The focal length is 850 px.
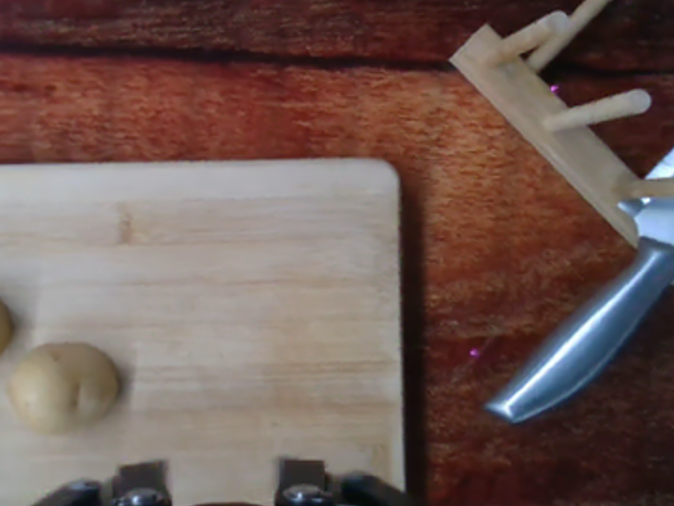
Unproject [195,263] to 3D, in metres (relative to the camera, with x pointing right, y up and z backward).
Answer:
(-0.067, -0.005, -0.401)

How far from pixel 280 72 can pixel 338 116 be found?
1.41 inches

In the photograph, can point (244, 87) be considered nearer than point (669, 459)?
Yes

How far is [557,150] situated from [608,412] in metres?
0.134

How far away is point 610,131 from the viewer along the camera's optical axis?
0.440 meters

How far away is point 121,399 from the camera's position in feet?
1.312

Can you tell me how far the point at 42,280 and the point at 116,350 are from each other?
4.8cm

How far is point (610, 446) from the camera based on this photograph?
448 millimetres

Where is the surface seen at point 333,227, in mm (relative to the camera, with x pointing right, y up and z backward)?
(-2, 12, -408)

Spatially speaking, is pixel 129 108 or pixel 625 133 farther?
pixel 625 133

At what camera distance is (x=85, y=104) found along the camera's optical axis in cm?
40.7

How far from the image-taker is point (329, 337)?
0.411 m

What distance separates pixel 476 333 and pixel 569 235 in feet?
0.218

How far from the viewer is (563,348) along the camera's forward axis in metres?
0.405

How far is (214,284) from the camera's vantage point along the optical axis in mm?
402

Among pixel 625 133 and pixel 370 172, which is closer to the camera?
pixel 370 172

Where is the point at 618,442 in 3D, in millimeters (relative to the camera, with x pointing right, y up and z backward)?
(139, -95, -449)

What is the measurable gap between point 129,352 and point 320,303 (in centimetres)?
9.4

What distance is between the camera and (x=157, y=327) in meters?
0.400

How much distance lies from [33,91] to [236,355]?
6.42 inches

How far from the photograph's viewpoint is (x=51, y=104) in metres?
0.405
